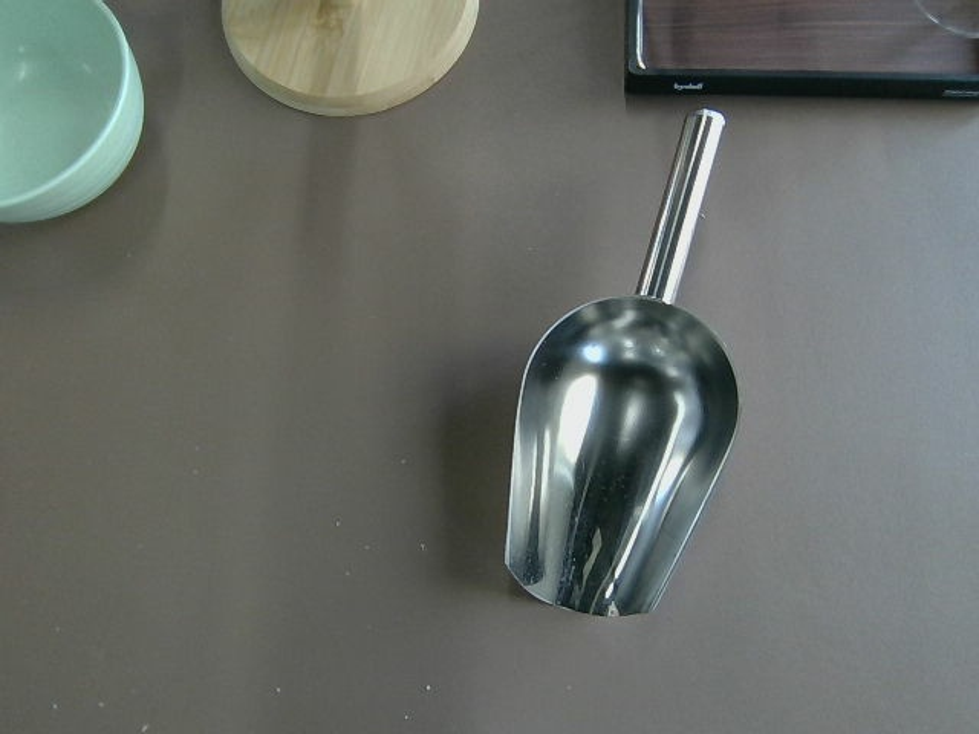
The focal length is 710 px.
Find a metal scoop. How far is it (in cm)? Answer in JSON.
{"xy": [627, 412], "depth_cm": 33.1}
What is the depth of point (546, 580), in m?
0.323
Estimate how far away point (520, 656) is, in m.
0.329
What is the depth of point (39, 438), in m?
0.364
